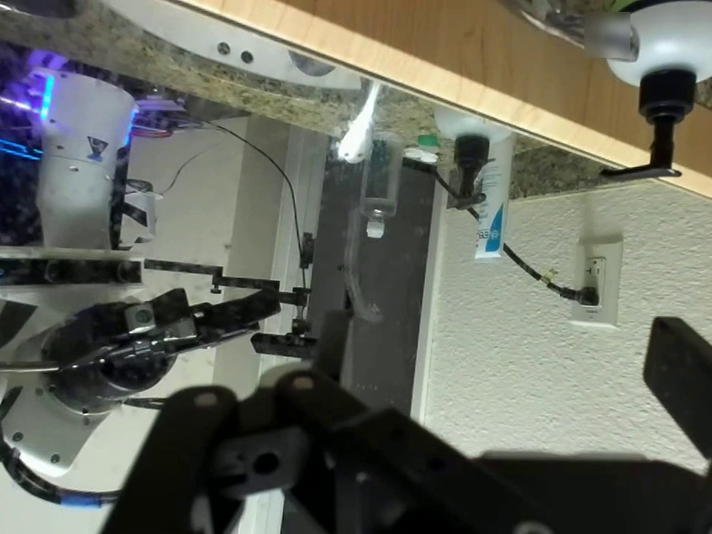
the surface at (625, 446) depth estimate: 64.6 cm
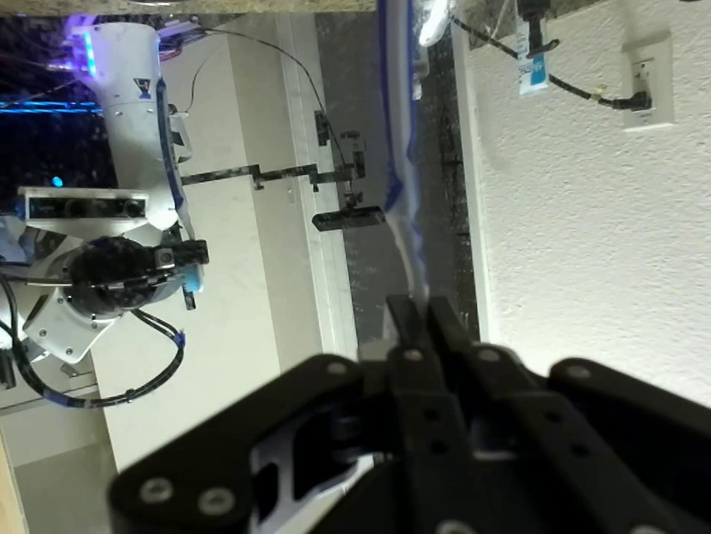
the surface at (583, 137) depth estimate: 89.5 cm
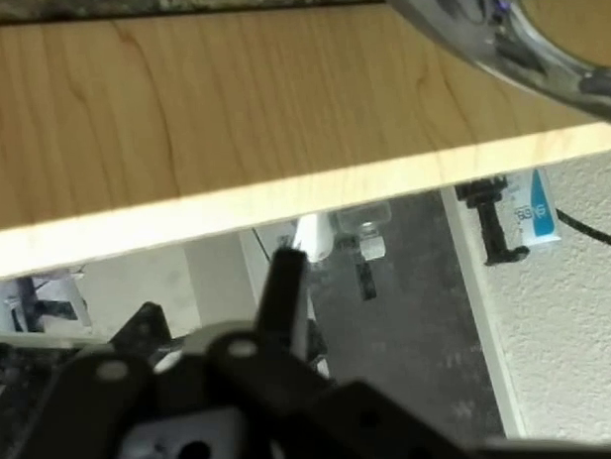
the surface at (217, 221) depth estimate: 22.5 cm
